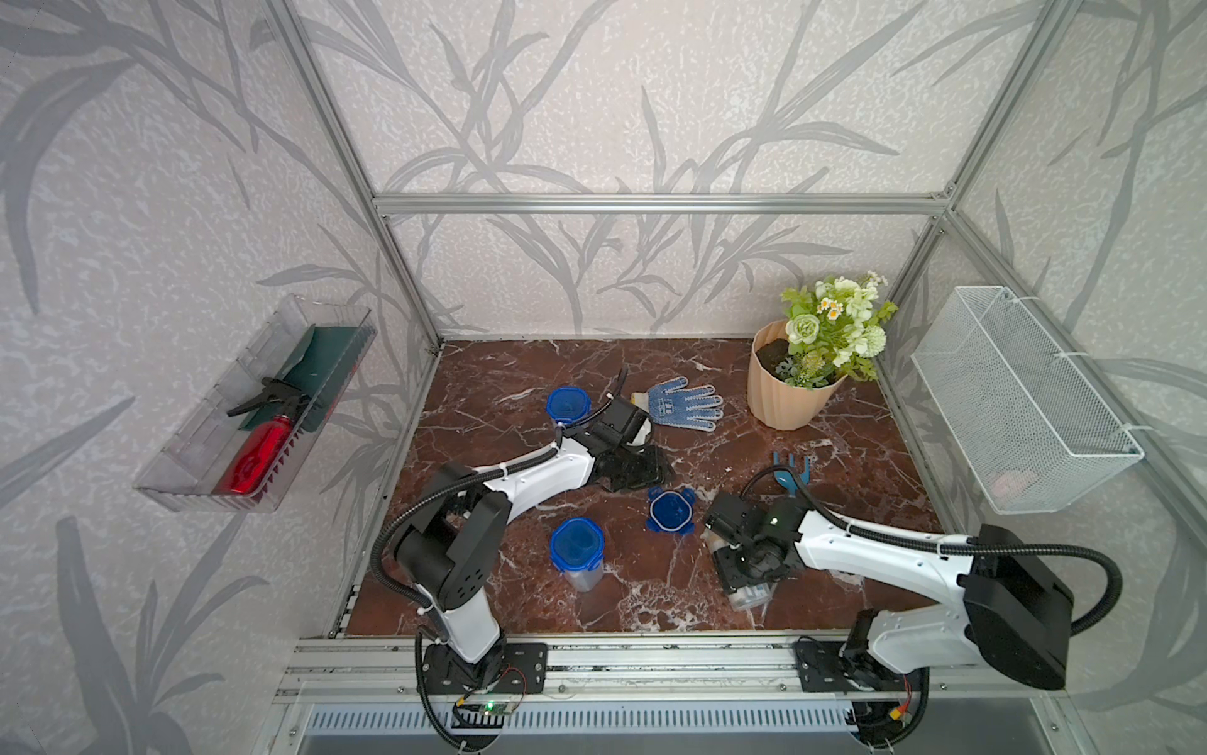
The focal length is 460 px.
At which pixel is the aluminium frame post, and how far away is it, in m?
(358, 168), 0.887 m
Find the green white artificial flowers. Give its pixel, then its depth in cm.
(835, 328), 87.3 cm
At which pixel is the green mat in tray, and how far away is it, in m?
(325, 356), 0.775 m
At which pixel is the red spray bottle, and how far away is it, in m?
(254, 457), 0.597 m
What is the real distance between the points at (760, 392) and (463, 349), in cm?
76.0
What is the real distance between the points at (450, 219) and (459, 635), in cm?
81.5
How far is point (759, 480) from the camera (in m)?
0.78
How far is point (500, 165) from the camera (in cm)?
91.9
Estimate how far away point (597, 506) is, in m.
0.94
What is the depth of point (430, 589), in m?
0.46
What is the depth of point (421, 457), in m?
1.01
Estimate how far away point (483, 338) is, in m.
1.25
